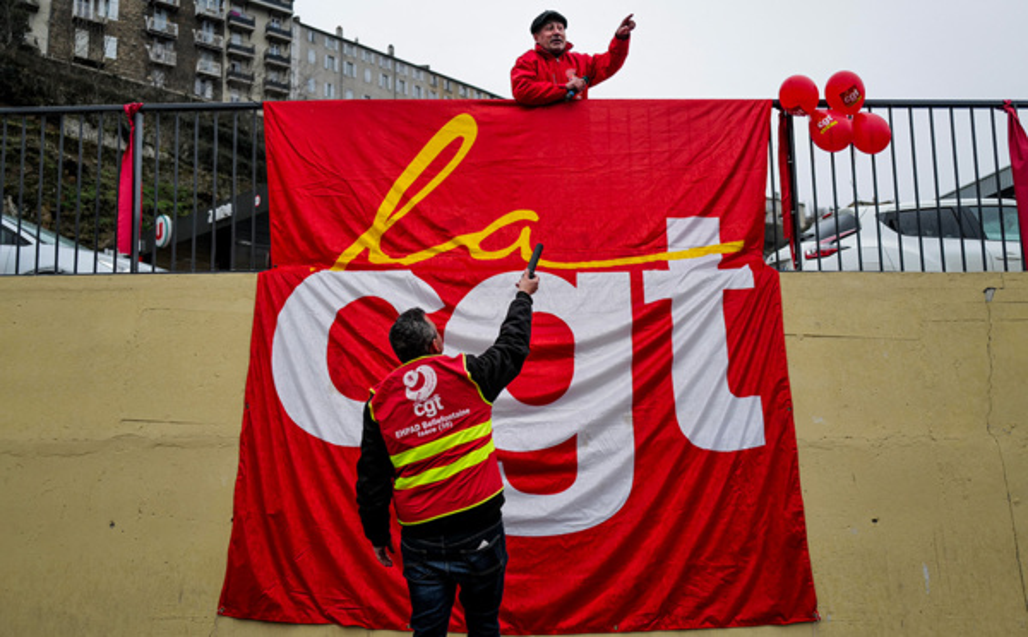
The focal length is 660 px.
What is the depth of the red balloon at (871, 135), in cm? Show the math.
Edge pixels: (871, 112), (871, 155)
Real span ≈ 26.5 cm
Apparent span = 155 - 112 = 43 px
Distance from the camera = focal length * real span / apparent span = 660 * 26.5 / 43 = 406.7 cm
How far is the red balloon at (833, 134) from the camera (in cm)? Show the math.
Edge pixels: (809, 131), (852, 131)
Real span ≈ 27.6 cm
Apparent span = 852 - 809 = 43 px
Distance from the camera = focal length * real span / apparent span = 660 * 27.6 / 43 = 423.6 cm
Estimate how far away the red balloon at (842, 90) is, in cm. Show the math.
Edge pixels: (845, 70), (845, 115)
Real span ≈ 27.8 cm
Apparent span = 115 - 70 = 45 px
Distance from the camera = focal length * real span / apparent span = 660 * 27.8 / 45 = 407.7 cm
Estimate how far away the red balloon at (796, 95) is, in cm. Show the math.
Edge pixels: (778, 95), (819, 95)
Real span ≈ 25.9 cm
Apparent span = 819 - 778 = 41 px
Distance from the camera = focal length * real span / apparent span = 660 * 25.9 / 41 = 416.9 cm
